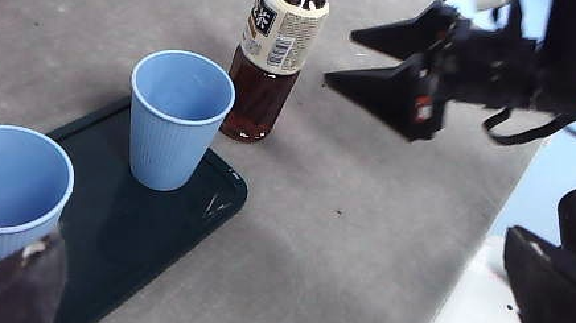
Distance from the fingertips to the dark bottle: 42.7 cm.
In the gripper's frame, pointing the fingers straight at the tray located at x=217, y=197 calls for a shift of 6.6 cm to the left and 20.8 cm down.
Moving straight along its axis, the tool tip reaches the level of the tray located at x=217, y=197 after 39.2 cm.
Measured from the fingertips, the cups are 36.8 cm away.
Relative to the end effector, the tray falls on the left.
